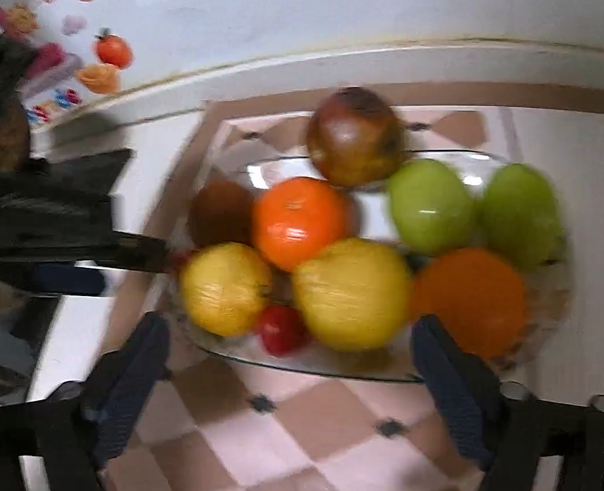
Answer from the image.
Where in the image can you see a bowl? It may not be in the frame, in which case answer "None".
(338, 362)
